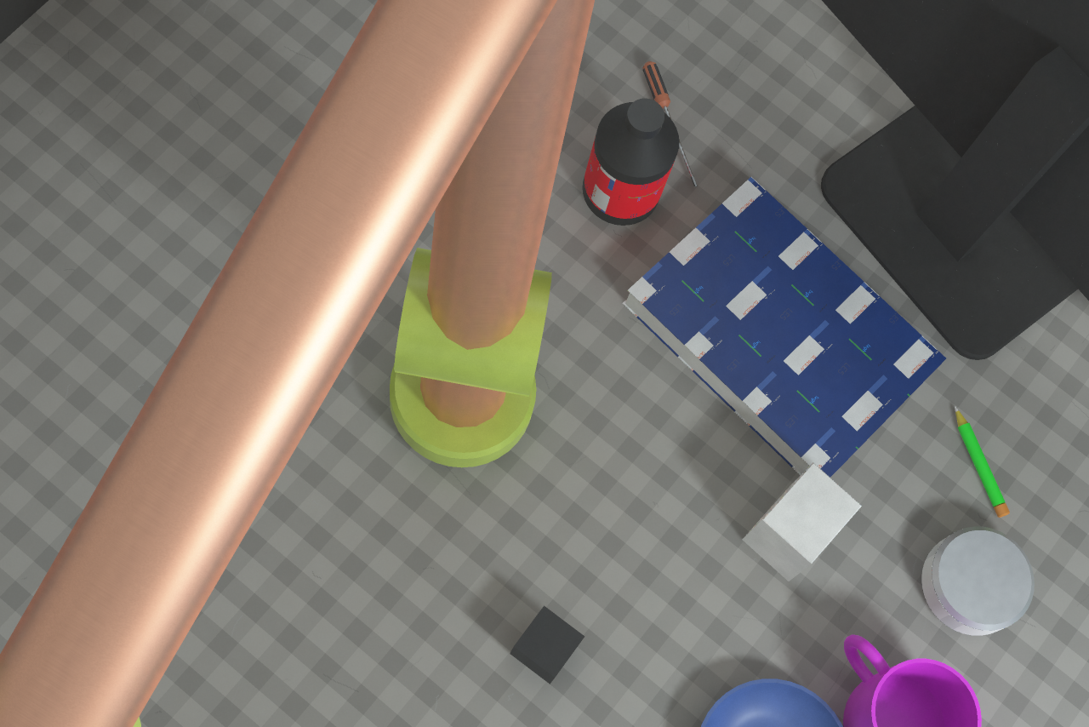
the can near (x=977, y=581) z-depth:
1.27 m
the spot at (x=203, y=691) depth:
1.22 m
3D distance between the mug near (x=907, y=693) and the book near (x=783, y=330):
0.31 m
